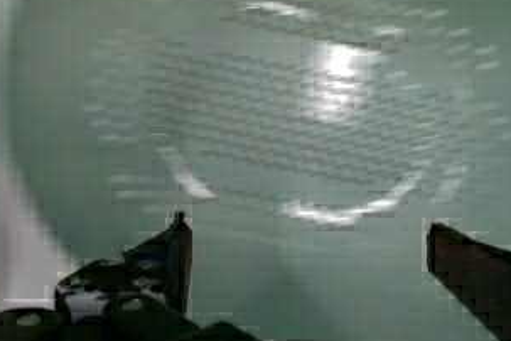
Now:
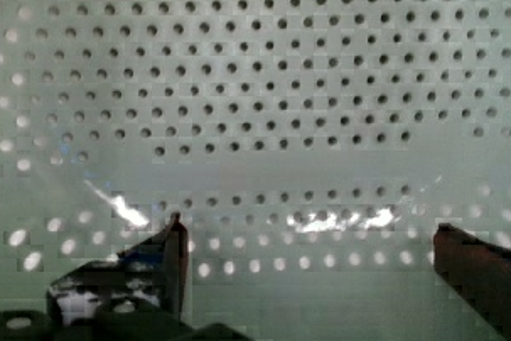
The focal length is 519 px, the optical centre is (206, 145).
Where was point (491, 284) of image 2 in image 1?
on the gripper
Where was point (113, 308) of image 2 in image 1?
on the gripper
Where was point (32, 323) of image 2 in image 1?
on the gripper
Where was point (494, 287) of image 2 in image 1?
on the gripper
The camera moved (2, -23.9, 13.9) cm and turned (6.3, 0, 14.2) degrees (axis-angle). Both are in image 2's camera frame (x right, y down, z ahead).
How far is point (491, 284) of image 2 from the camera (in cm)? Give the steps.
Match in image 1: it moves with the camera, so can't triangulate
Depth ≈ 14.0 cm
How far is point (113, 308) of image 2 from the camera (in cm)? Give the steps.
Match in image 1: it moves with the camera, so can't triangulate
Depth ≈ 10.3 cm
